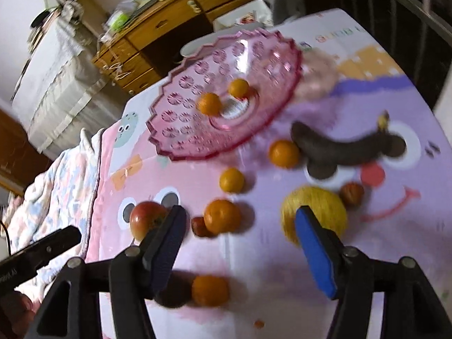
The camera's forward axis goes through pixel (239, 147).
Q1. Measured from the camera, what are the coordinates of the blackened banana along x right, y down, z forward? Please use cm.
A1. (11.8, -0.7, 23.1)

